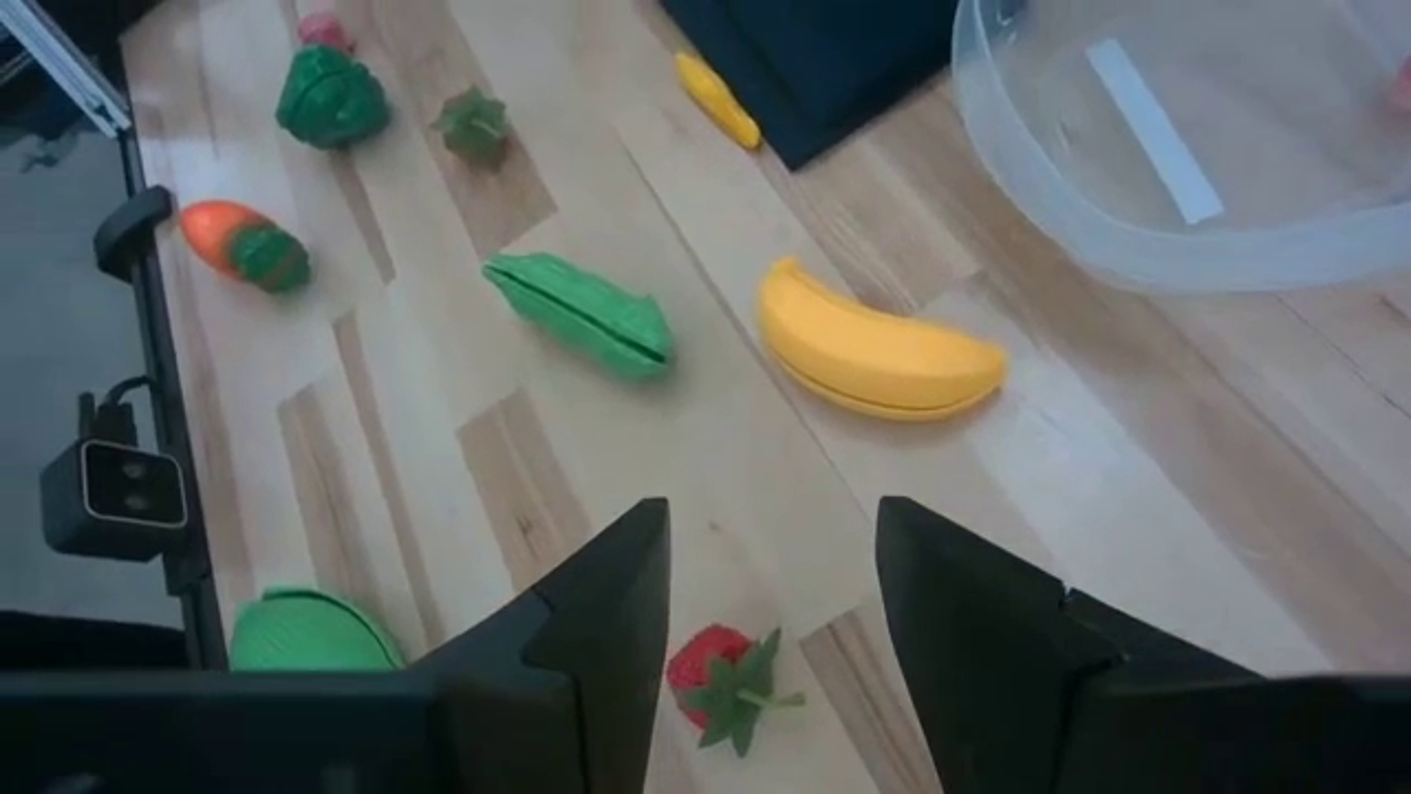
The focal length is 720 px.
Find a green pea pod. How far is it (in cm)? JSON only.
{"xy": [600, 318], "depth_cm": 28.6}
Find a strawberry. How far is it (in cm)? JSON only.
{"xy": [722, 662], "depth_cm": 22.9}
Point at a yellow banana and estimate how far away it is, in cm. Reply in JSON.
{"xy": [898, 367], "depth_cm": 24.0}
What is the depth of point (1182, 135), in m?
0.263
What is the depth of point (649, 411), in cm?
29.8
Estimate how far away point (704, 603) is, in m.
0.265
